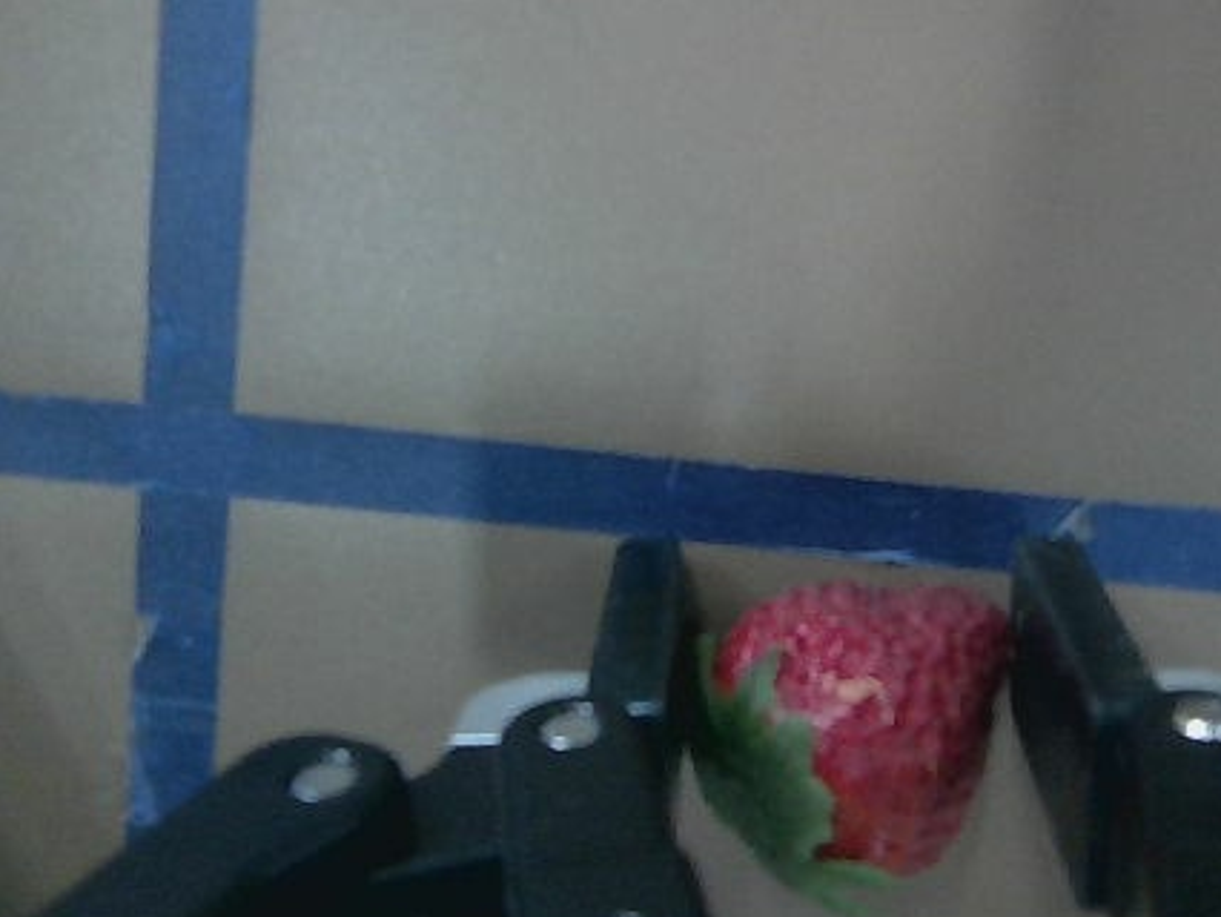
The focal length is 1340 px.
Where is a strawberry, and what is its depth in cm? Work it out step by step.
Position in the image: (849, 692)
Opposite edges: (834, 903), (861, 587)
Span in the image = sqrt((861 - 834)^2 + (903 - 587)^2) = 317 px
True span ≈ 3.1 cm
Depth = focal length * true span / span in the image = 1340 * 3.1 / 317 = 13.1 cm
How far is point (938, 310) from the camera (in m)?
0.147
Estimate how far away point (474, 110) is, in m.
0.141
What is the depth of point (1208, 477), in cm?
15.1
